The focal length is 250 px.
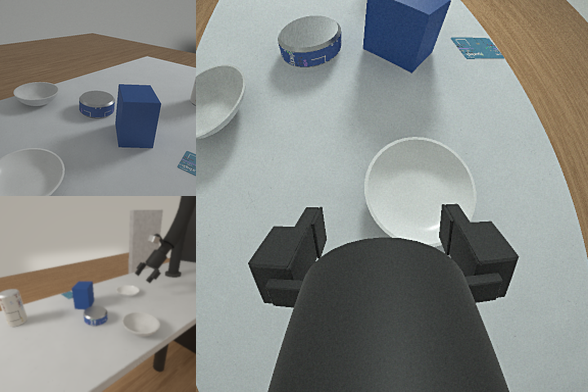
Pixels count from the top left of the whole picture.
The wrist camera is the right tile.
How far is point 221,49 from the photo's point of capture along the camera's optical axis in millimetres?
271

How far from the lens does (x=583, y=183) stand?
4.404 ft

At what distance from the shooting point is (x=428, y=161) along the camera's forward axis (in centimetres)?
25.3

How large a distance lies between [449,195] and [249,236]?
0.675 ft

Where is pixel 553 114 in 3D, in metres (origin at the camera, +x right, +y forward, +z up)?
(1.202, 1.475, 0.599)

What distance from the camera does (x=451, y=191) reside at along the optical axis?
248 millimetres

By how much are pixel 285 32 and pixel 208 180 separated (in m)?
0.209

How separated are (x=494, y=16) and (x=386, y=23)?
2.389 metres

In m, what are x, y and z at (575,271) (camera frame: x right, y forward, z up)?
(0.246, 0.252, -0.099)

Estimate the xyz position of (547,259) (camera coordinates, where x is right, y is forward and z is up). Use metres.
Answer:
(0.189, 0.249, -0.077)

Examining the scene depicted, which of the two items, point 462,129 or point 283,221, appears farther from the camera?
point 462,129

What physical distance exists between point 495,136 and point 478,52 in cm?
16.4

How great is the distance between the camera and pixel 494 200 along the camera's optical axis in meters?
0.260

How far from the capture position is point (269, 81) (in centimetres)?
26.3

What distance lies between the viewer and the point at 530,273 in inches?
9.51

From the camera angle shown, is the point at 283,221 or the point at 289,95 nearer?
the point at 283,221

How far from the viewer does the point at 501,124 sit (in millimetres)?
294

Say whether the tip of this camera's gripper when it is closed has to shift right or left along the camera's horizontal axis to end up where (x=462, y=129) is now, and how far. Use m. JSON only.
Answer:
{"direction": "right", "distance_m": 0.090}

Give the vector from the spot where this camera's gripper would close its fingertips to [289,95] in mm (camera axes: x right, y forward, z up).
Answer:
(-117, 113, 137)

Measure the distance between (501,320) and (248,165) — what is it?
317 mm

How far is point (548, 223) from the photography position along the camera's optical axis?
10.38 inches

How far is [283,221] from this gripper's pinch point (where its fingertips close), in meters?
0.123

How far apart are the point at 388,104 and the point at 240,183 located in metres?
0.189
